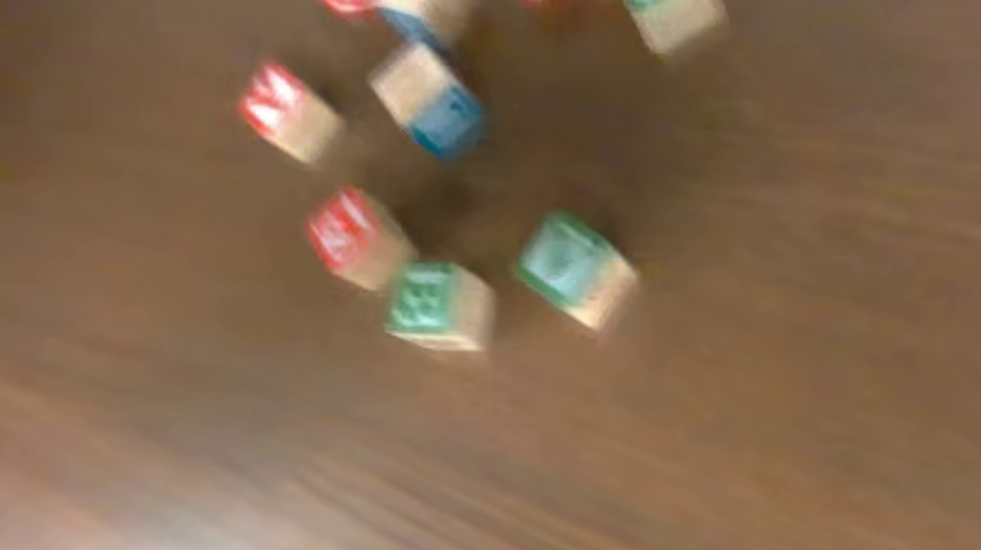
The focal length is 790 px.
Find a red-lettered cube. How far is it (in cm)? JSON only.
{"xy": [363, 249], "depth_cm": 35.1}
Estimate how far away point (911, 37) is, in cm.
29.2
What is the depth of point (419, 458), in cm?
35.3
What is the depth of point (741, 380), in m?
0.30
